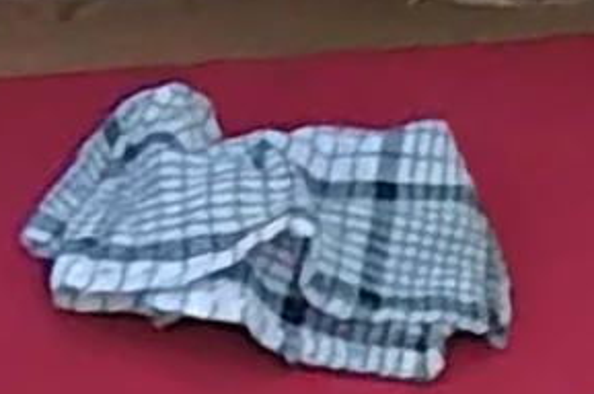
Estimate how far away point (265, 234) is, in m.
0.62
